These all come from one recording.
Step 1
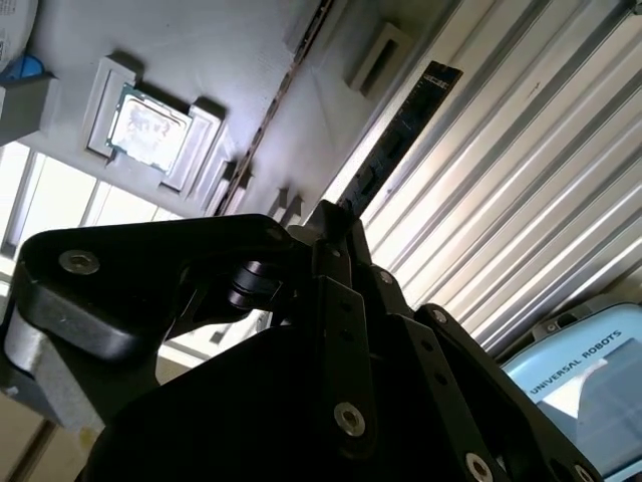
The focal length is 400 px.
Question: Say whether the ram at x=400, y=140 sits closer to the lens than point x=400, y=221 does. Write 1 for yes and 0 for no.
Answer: 1

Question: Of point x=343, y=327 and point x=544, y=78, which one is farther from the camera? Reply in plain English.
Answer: Point x=544, y=78 lies farther out.

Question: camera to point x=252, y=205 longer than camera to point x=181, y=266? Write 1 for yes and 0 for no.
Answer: 1

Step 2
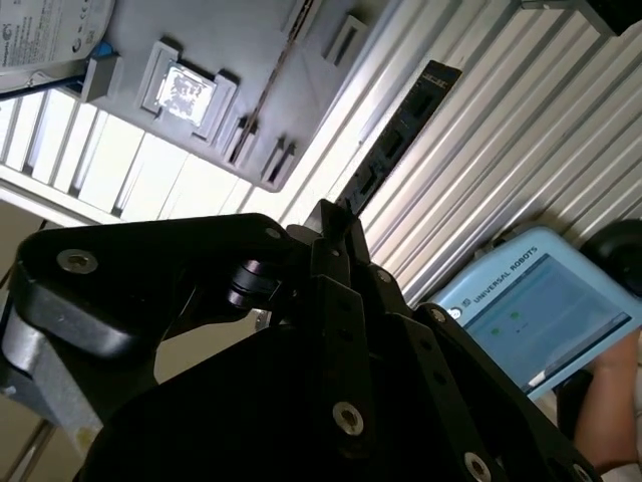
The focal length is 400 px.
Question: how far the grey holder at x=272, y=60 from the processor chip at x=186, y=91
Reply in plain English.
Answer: approx 7.0 cm

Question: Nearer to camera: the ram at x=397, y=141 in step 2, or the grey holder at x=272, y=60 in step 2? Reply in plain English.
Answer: The ram is in front.

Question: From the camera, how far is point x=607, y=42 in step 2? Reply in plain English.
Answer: The camera is 32.1 cm from point x=607, y=42 in step 2.

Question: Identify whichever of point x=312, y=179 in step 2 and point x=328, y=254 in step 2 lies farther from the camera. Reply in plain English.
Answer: Looks like point x=312, y=179 in step 2.

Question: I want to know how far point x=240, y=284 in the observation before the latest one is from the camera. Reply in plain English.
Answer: Close to 10.4 cm.

